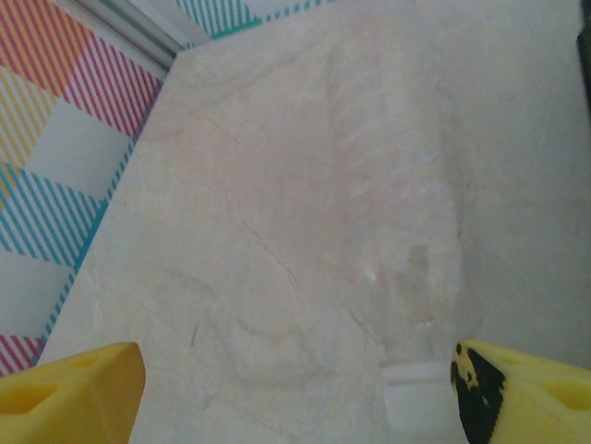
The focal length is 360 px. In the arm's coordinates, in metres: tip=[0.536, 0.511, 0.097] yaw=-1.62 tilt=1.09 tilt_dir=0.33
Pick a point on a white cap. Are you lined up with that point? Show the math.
White cap: pixel (414, 405)
Where the gripper would land, going straight down: (403, 382)
Error right in the picture ≈ 0.017 m
Error up in the picture ≈ -0.010 m
Picture right, in the arm's axes = (cos(yaw), sin(yaw)) = (cos(-1.62), sin(-1.62)) = (-0.049, -0.999)
Picture up, in the arm's axes = (-sin(yaw), cos(yaw)) = (0.999, -0.049)
Move = error right · picture right + error up · picture up = 0.017 · (-0.049, -0.999) + (-0.010) · (0.999, -0.049) = (-0.011, -0.016) m
New position = tip + move = (0.536, 0.511) + (-0.011, -0.016) = (0.525, 0.495) m
Length of the move = √((-0.011)² + (-0.016)²) = 0.019 m
Lined up (within 0.02 m)? 0.019 < 0.02, so yes
